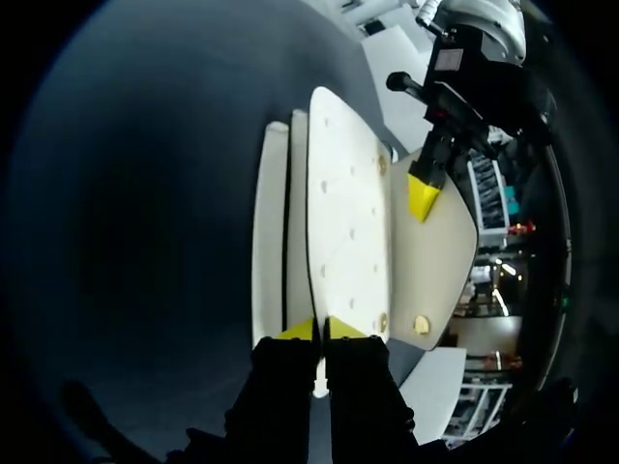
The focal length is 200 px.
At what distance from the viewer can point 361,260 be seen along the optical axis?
14.9 centimetres

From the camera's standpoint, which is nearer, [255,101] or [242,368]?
[242,368]

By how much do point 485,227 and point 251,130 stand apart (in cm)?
251.7

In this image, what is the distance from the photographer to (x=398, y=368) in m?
0.348

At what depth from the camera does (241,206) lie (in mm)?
131

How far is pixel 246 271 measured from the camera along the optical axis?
0.130m

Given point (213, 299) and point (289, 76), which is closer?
point (213, 299)

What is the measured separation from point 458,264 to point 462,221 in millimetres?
33

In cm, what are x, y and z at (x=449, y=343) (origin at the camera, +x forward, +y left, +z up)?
(297.7, -247.7, -198.3)

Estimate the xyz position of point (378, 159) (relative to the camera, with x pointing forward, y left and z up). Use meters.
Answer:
(0.188, -0.059, 0.080)

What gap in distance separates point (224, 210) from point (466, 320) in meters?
4.165

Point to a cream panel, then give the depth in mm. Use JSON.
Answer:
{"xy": [343, 213], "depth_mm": 137}

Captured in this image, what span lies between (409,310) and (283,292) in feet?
0.381

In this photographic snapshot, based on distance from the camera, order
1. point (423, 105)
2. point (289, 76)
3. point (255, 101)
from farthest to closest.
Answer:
point (423, 105) > point (289, 76) > point (255, 101)

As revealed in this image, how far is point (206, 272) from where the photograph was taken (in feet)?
0.358

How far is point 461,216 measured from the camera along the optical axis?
0.430ft

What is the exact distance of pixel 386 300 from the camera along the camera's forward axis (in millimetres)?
180

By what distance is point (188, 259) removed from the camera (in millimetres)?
101
